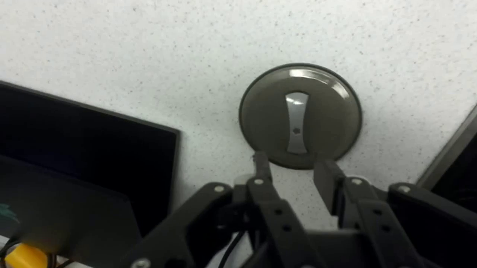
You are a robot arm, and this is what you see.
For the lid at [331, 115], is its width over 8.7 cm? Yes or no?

yes

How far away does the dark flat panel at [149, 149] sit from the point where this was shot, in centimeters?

approximately 29.7 cm

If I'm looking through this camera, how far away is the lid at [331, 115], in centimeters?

approximately 26.0 cm

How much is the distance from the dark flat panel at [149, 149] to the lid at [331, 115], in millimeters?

approximately 193 mm

